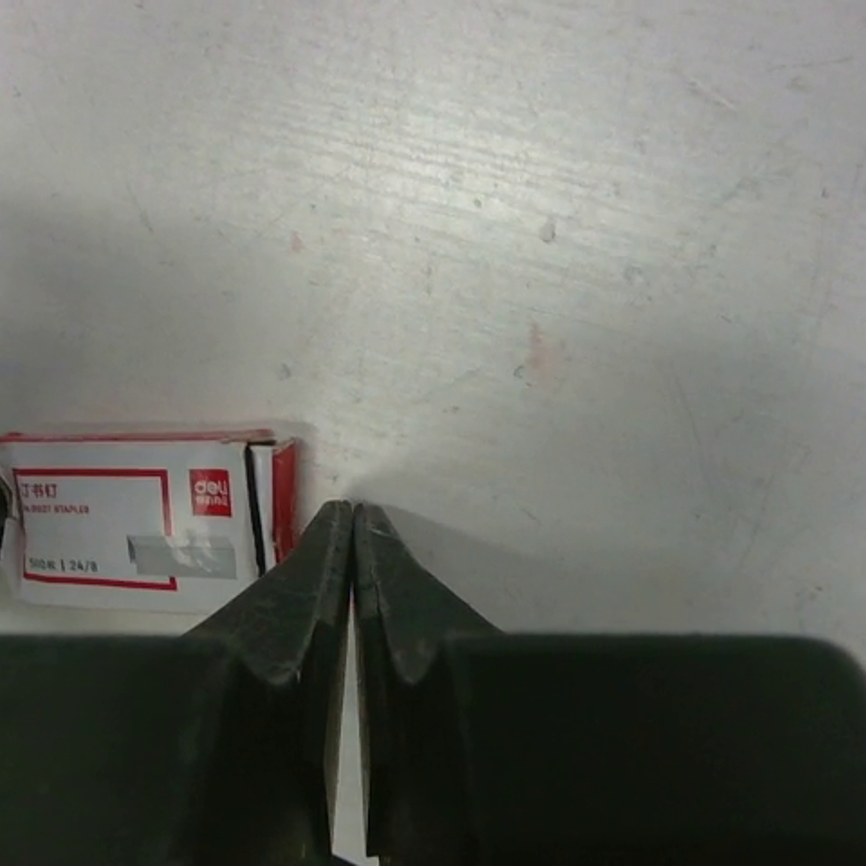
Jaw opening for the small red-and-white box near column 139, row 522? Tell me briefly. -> About 0.04 m, judging by the image.
